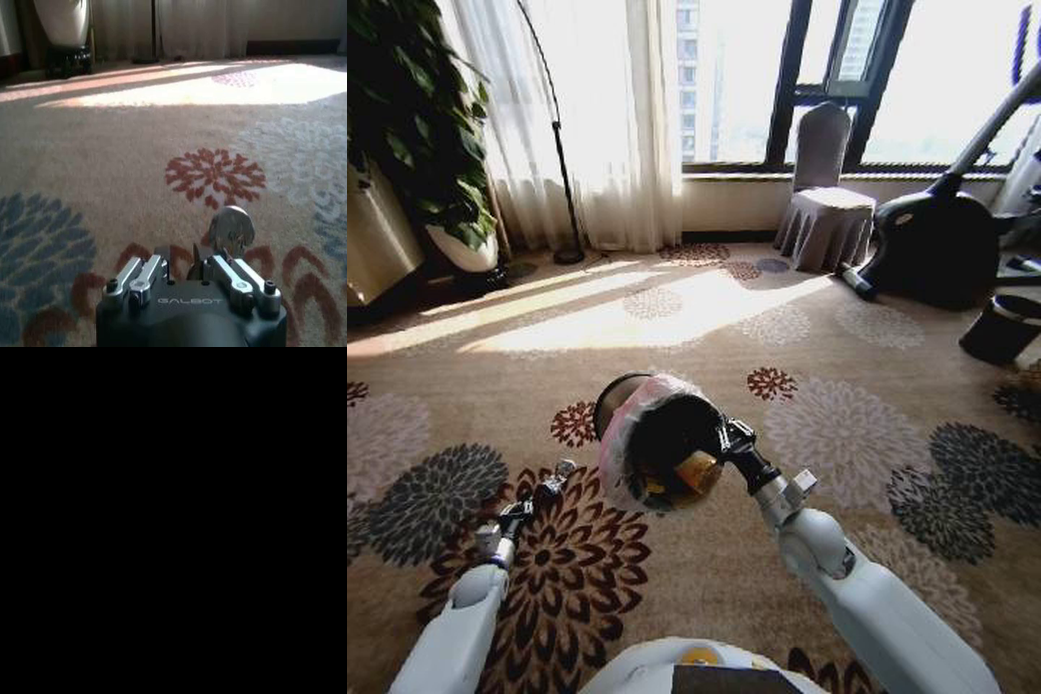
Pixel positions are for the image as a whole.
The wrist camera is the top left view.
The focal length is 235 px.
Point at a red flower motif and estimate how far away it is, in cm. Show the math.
Location: (215, 177)
Opposite edges: (168, 163), (259, 191)
Apparent size = √((259 − 168)² + (191 − 163)²) = 95 px
True size ≈ 19.8 cm
Depth = focal length × true size ÷ apparent size = 235 × 19.8 ÷ 95 = 49.0 cm
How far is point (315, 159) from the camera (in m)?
0.520
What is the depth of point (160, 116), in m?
0.792
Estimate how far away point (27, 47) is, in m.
1.707
